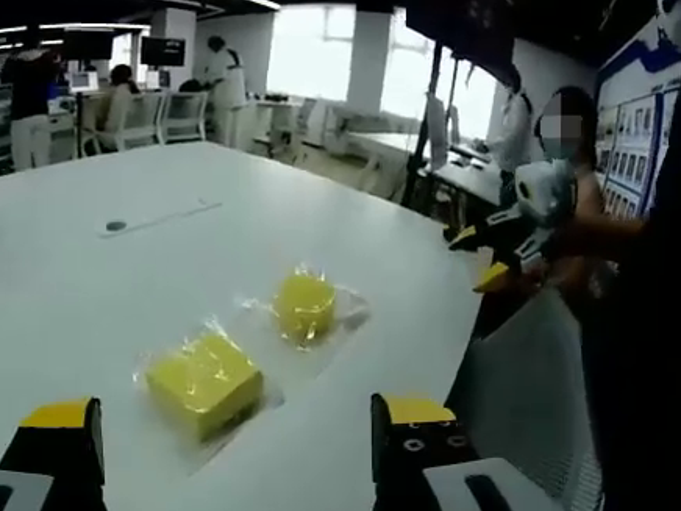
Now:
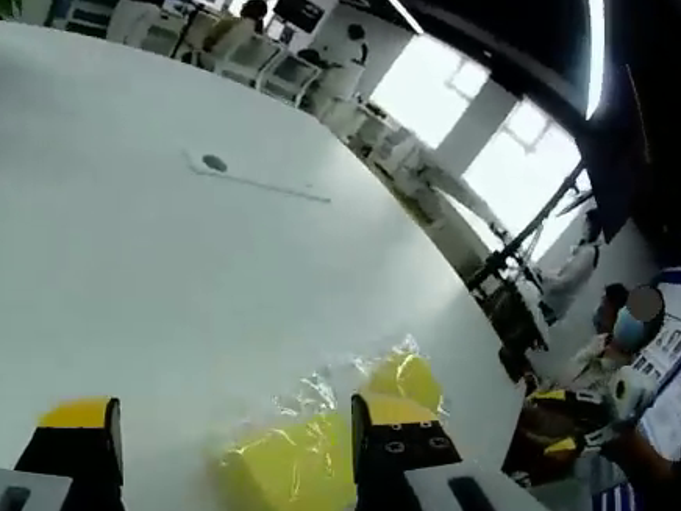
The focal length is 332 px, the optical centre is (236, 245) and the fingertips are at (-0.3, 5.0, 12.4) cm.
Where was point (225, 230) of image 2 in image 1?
[134, 264]
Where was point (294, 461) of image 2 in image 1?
[188, 371]
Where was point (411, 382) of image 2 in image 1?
[283, 296]
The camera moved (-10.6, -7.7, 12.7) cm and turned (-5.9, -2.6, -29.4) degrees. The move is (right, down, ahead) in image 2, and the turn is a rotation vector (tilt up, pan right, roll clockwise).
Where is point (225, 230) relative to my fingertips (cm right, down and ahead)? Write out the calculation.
Match in image 1: (134, 264)
Lens distortion: too large to triangulate
Depth ≈ 36.8 cm
Right of the camera = (x - centre x) · depth / focal length = (225 - 236) · 36.8 / 332 = -1.2 cm
Down from the camera = (y - centre y) · depth / focal length = (230 - 245) · 36.8 / 332 = -1.7 cm
Offset = (right, down, depth) - fingertips = (-1.2, -1.7, 36.8) - (-0.3, 5.0, 12.4) = (-0.9, -6.7, 24.4) cm
Between the fingers? no
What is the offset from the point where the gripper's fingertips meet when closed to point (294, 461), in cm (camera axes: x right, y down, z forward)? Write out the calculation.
Match in image 1: (188, 371)
Lens distortion: too large to triangulate
Depth ≈ 16.4 cm
Right of the camera ≈ 3.4 cm
Down from the camera ≈ 12.8 cm
Offset = (right, down, depth) - fingertips = (3.4, 12.8, 16.4) - (-0.3, 5.0, 12.4) = (3.7, 7.8, 4.0) cm
Between the fingers? no
